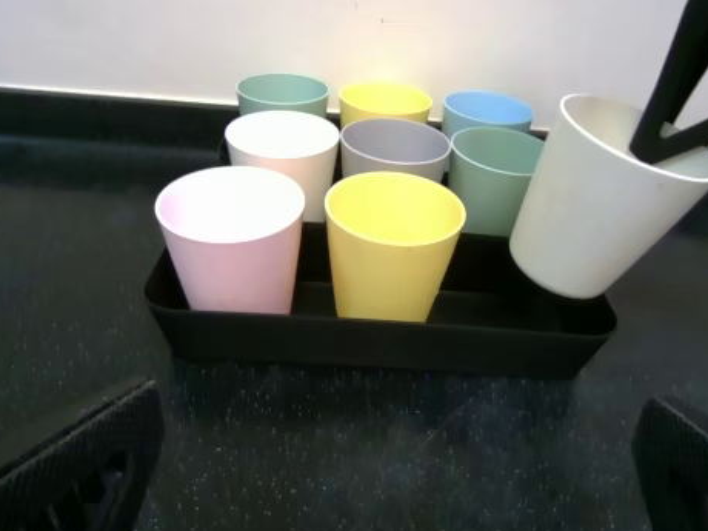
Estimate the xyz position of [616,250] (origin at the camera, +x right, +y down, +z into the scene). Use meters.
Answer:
(0.124, -0.007, 0.231)

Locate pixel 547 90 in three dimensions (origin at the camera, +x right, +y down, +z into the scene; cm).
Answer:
(18.6, -16.9, 47.0)

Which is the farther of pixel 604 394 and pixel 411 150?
pixel 411 150

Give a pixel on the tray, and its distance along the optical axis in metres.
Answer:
(384, 343), 0.274 metres

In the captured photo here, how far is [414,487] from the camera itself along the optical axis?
0.779ft

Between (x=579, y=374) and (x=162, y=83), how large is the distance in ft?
1.443

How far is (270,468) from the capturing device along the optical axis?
0.241 meters

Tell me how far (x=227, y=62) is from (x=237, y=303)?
0.293 m

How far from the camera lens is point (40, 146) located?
1.627 ft

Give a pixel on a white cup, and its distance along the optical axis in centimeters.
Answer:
(607,194), 21.2 centimeters

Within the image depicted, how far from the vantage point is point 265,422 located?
0.262m

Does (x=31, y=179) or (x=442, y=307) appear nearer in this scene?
(x=442, y=307)

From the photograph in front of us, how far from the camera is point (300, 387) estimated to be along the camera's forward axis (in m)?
0.283

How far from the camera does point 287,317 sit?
26.3cm

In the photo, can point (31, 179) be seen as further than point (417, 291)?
Yes

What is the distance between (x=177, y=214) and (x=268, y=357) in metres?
0.094

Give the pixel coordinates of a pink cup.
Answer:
(231, 237)

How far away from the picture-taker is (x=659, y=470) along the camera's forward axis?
0.087 m

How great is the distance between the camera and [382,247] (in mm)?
243

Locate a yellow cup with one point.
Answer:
(394, 243)

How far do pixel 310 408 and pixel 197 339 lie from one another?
7.2 cm
